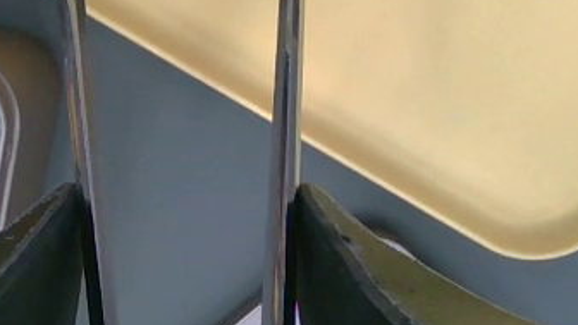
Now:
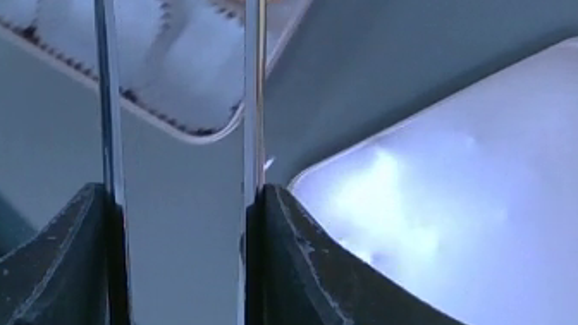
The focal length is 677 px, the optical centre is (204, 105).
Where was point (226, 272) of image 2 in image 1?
out of view
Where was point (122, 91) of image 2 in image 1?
out of view
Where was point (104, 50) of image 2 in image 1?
out of view
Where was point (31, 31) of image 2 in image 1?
out of view
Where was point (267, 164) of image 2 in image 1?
out of view
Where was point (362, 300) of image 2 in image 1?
on the gripper
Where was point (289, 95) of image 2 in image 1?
out of view
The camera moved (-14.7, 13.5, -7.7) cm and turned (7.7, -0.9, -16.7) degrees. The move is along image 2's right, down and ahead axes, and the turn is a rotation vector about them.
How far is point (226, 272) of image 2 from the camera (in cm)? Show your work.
In image 1: out of view, so can't triangulate
Estimated depth: about 37.6 cm
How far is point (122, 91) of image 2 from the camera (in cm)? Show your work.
In image 1: out of view, so can't triangulate
Estimated depth: about 34.4 cm
